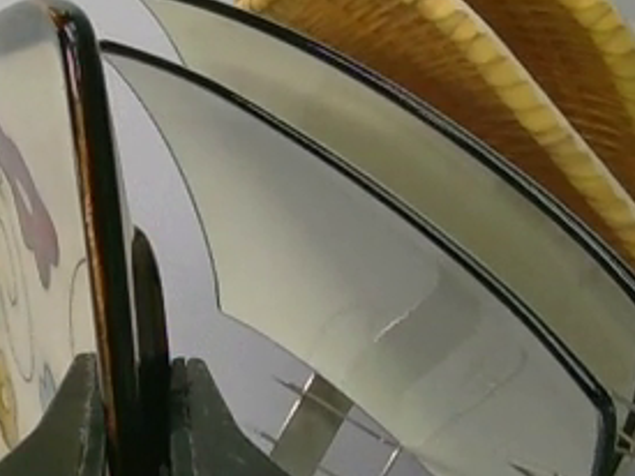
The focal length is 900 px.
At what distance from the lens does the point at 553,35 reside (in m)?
0.299

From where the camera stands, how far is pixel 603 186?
285 millimetres

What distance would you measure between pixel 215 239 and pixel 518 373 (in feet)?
0.659

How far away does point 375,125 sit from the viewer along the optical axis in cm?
28.0

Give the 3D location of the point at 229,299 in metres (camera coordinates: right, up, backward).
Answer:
(-0.048, -0.033, -0.481)

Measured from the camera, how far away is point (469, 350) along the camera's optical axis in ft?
0.959

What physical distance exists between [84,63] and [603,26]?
218 mm

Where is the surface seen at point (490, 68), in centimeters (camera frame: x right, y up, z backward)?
(4.9, 4.9, -27.6)

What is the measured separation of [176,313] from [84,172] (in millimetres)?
482

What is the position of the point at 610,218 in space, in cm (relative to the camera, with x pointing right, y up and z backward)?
(8.7, 0.6, -29.0)

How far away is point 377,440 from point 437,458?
21.7 cm

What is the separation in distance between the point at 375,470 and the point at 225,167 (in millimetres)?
356

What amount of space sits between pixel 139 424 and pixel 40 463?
0.021m

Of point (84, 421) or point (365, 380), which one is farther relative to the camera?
point (365, 380)

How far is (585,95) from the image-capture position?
31.2 centimetres

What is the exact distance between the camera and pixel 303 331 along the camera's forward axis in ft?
1.446

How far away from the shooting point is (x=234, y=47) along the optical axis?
1.033ft

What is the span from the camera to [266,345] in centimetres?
60.1

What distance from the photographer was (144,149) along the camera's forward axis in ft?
1.836
